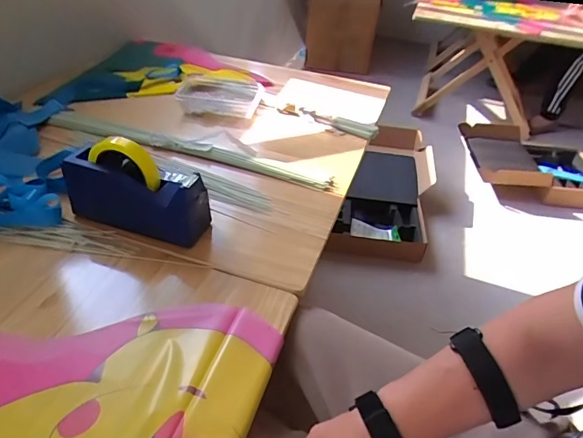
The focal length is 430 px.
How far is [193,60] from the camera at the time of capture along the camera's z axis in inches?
45.89

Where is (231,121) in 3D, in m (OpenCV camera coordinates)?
(-0.132, -0.211, 0.928)

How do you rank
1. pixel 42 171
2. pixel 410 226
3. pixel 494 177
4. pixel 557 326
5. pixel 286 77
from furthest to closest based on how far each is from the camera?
pixel 494 177
pixel 410 226
pixel 286 77
pixel 42 171
pixel 557 326

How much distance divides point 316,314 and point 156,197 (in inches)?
10.65

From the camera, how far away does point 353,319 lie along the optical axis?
1.41m

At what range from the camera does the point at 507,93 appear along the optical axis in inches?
79.09

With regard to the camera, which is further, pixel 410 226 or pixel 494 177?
pixel 494 177

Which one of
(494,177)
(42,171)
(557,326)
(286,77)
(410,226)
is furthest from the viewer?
(494,177)

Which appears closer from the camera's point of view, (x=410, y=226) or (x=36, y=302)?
(x=36, y=302)

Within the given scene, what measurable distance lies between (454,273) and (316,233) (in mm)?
838

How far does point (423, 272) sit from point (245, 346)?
96.9 cm

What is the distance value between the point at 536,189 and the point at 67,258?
1.58 m

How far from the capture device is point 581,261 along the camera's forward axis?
1.53 metres

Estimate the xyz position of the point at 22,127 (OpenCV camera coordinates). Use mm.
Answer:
(-500, -169, 792)

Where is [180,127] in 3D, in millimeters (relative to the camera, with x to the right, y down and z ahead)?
(-241, -199, 924)

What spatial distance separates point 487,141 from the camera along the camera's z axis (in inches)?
67.93

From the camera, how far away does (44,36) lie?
1.33 m

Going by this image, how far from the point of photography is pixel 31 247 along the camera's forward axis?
1.975 ft

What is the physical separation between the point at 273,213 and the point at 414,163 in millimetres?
1044

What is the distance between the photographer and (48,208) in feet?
2.09

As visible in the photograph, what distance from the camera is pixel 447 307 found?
1373 millimetres

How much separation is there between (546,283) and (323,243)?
3.953 ft

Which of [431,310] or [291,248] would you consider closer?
[291,248]
